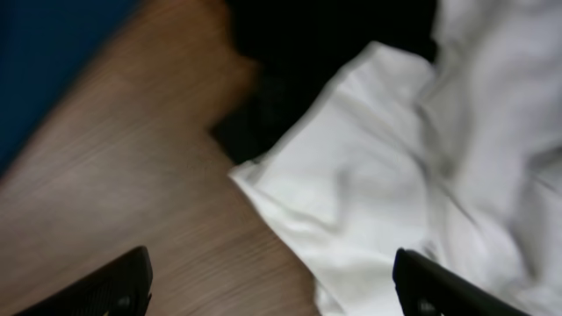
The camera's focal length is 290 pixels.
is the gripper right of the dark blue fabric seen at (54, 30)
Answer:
Yes.
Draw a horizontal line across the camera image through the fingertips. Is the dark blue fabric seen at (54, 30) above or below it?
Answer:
Above.
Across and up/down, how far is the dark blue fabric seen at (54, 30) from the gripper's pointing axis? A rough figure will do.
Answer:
Left: 6 in / up: 3 in.
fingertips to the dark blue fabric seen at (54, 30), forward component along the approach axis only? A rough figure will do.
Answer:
5 in.
